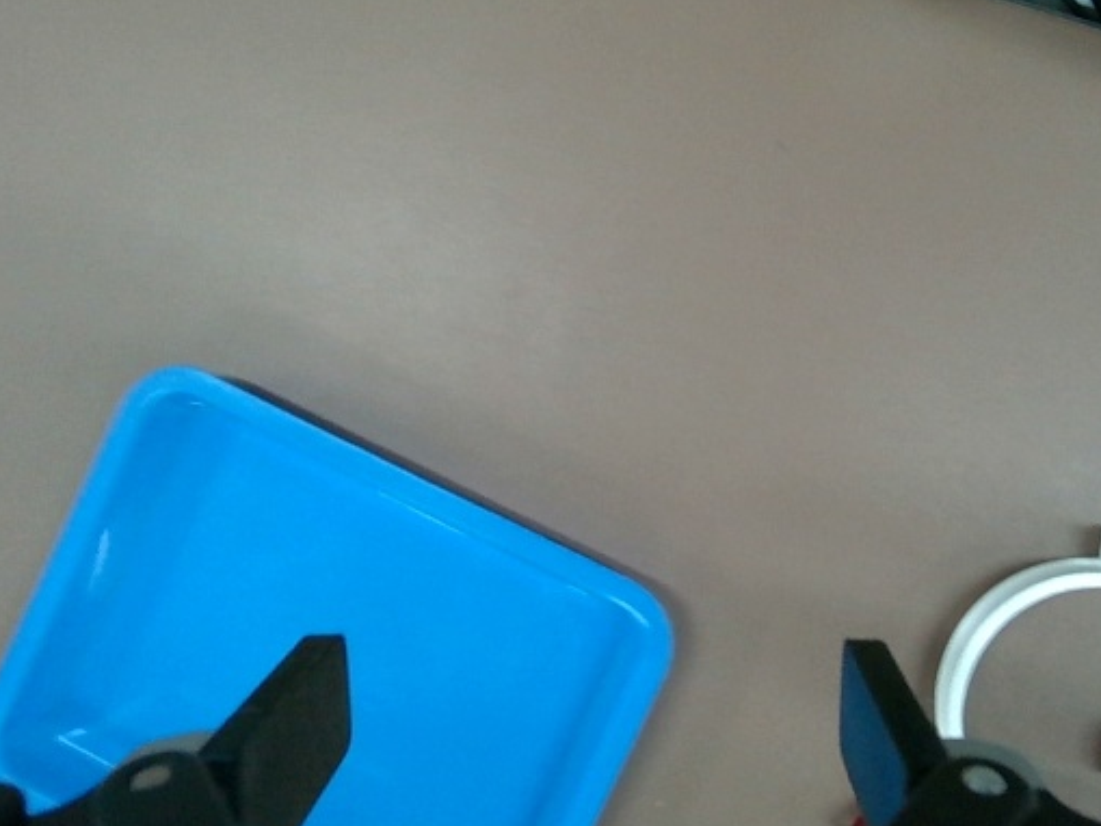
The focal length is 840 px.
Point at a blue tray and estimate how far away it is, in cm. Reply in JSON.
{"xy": [600, 597], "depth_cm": 47.3}
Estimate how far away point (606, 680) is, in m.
0.470
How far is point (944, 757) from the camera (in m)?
0.113
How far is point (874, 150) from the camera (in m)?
0.474
